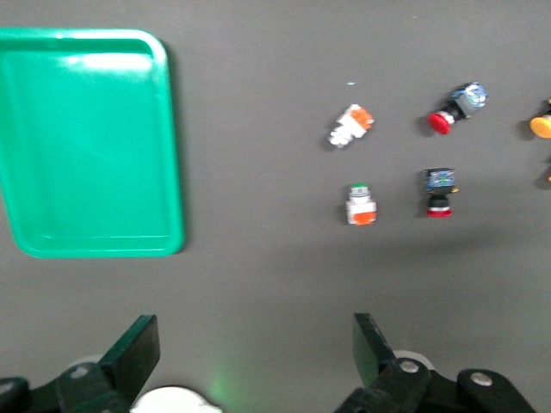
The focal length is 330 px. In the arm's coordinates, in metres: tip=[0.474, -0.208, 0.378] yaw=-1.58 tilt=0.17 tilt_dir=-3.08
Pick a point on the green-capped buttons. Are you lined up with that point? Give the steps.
Green-capped buttons: pixel (361, 206)
Spot straight below the gripper: (268, 187)
Offset right in the picture ≈ 0.143 m
Offset up in the picture ≈ -0.029 m
Picture right, in the arm's axes = (cos(yaw), sin(yaw)) = (cos(-1.58), sin(-1.58)) = (-0.009, -1.000)
Picture up, in the arm's axes = (-sin(yaw), cos(yaw)) = (1.000, -0.009)
Move = offset right · picture right + offset up · picture up = 0.143 · (-0.009, -1.000) + (-0.029) · (1.000, -0.009) = (-0.030, -0.143) m
Goal = tip + move = (0.474, -0.208) + (-0.030, -0.143) = (0.444, -0.351) m
Distance to move = √((-0.030)² + (-0.143)²) = 0.146 m
Lined up (within 0.02 m)? 0.146 ≥ 0.02, so no
